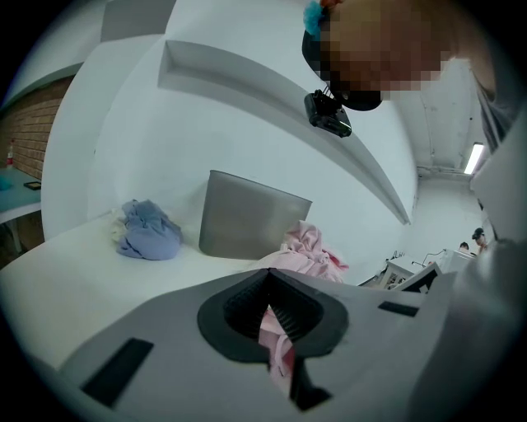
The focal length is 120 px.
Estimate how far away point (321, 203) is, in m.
0.762
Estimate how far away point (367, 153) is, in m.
0.680
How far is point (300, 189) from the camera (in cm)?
67.3
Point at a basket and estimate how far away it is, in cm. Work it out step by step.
Location: (250, 222)
Endpoints: (243, 259), (262, 183)
Size in the image = √((262 − 243)² + (259 − 183)²) = 78 px
Actual size ≈ 23.2 cm
Depth = focal length × actual size ÷ size in the image = 120 × 23.2 ÷ 78 = 35.7 cm
